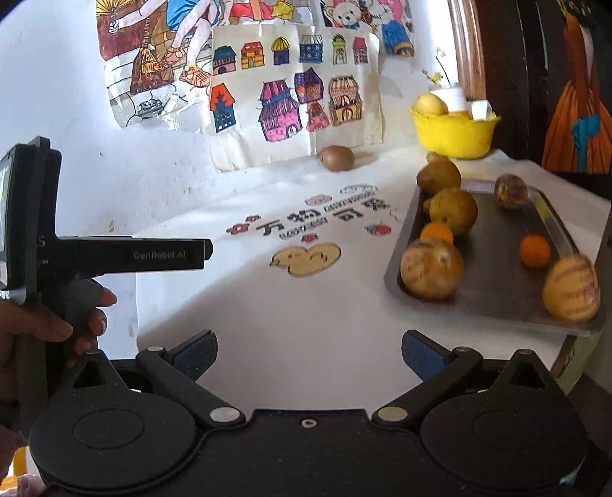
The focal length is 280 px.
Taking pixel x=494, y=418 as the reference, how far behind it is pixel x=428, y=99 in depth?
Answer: Roughly 40.0 centimeters.
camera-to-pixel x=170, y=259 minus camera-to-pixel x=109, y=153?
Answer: Roughly -17.6 centimeters.
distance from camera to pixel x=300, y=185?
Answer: Roughly 47.5 centimeters.
